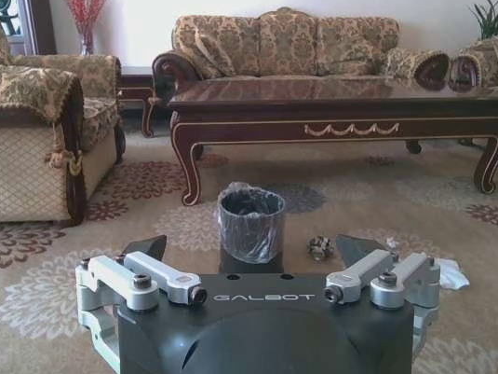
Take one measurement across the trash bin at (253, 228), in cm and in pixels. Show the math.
Real size ~ 19.9 cm
Edge pixels: (220, 228), (283, 228)
Apparent size = 283 - 220 = 63 px
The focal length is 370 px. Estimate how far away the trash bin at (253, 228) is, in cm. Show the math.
Depth = focal length * real size / apparent size = 370 * 19.9 / 63 = 116.9 cm
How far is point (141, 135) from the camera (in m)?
3.030
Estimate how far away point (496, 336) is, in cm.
98.8
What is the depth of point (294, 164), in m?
2.338
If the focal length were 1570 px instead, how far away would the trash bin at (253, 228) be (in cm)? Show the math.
Depth = focal length * real size / apparent size = 1570 * 19.9 / 63 = 495.9 cm
